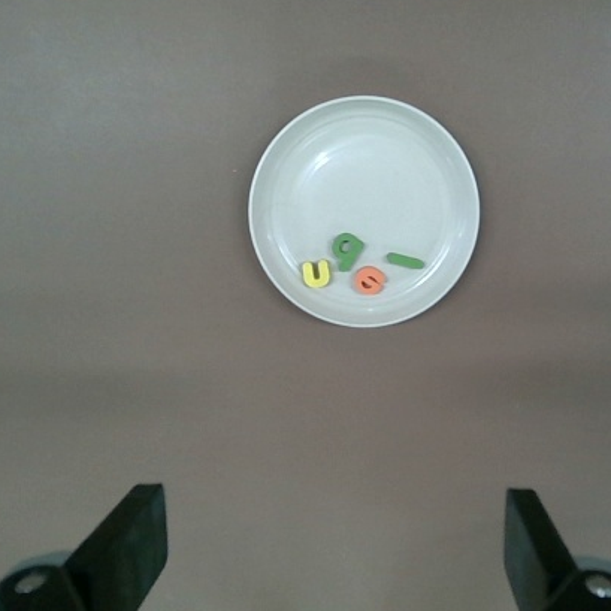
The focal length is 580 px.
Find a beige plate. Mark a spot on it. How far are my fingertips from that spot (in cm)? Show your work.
Where the fingertips would meet: at (340, 501), depth ≈ 16.4 cm
Beige plate: at (301, 139), depth ≈ 49.8 cm
Forward = object depth - fingertip depth = 49.8 - 16.4 = 33.4 cm
Right of the fingertips ≈ -5.6 cm
Down from the fingertips ≈ -19.0 cm
Total distance = √(forward² + right² + down²) = √(33.4² + (-5.6)² + (-19.0)²) = 38.8 cm
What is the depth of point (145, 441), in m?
0.567
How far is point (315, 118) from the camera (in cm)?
48.4
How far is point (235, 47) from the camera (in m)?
0.489
